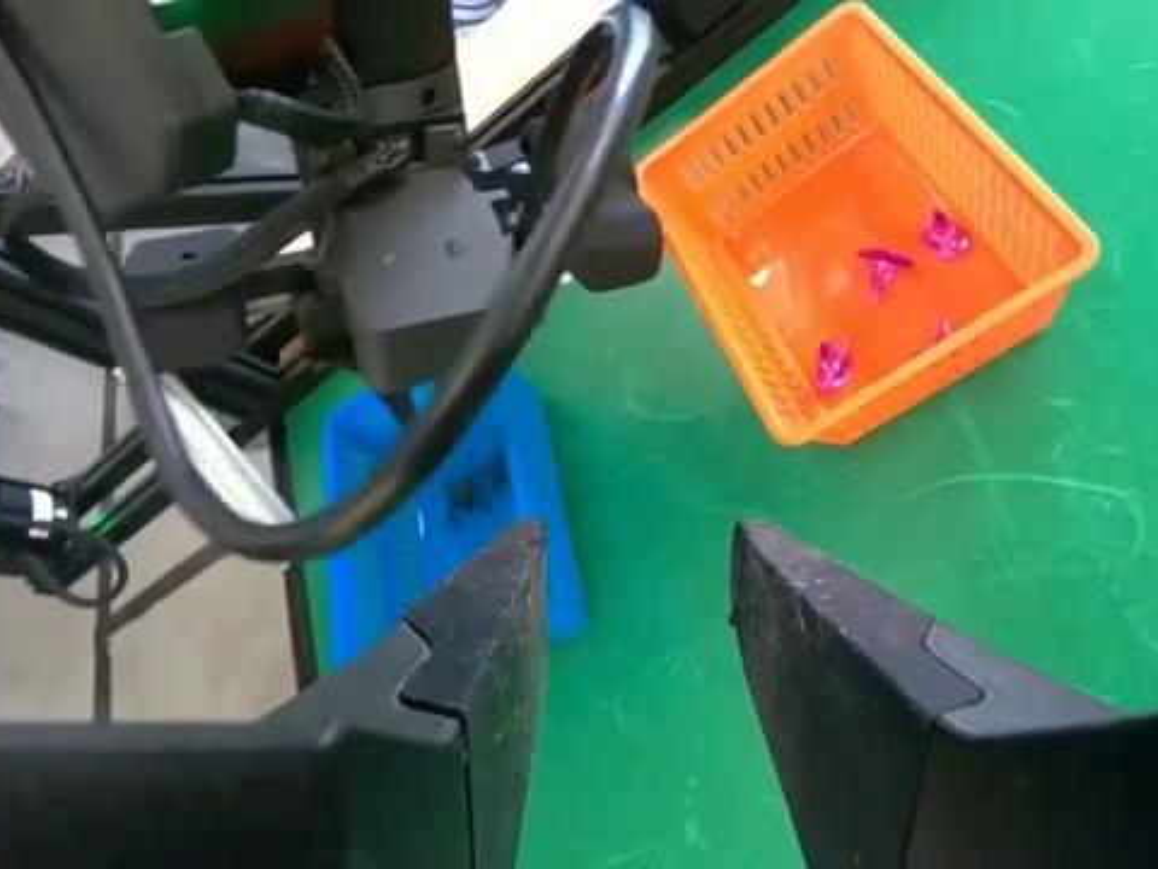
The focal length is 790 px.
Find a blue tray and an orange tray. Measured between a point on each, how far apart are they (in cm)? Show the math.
Blue tray: at (474, 483), depth ≈ 40.9 cm
Orange tray: at (806, 177), depth ≈ 35.7 cm
Gap in the image plane ≈ 21.3 cm
Depth gap = 40.9 - 35.7 = 5.2 cm
Distance = √(gap in the image plane² + depth gap²) = √(21.3² + 5.2²) = 21.9 cm
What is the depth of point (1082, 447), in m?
0.267
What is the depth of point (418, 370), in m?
0.224
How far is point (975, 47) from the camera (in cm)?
33.6
